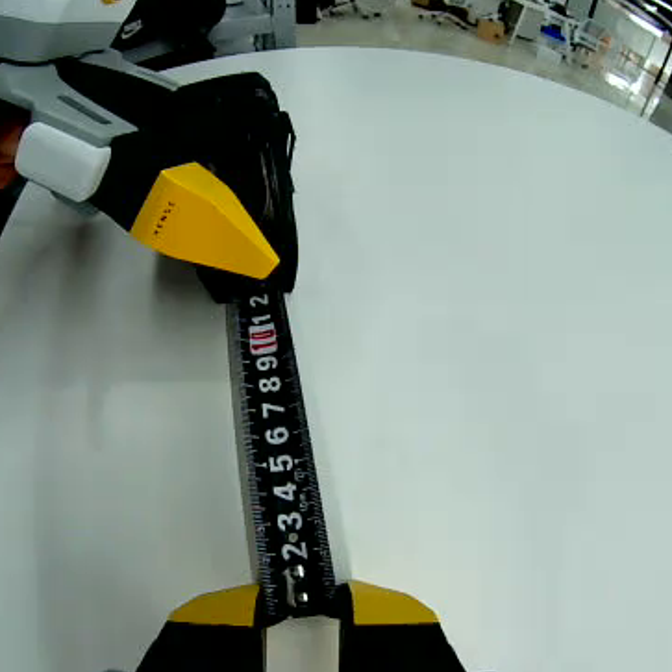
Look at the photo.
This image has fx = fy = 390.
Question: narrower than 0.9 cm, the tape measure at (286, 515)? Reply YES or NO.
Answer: NO.

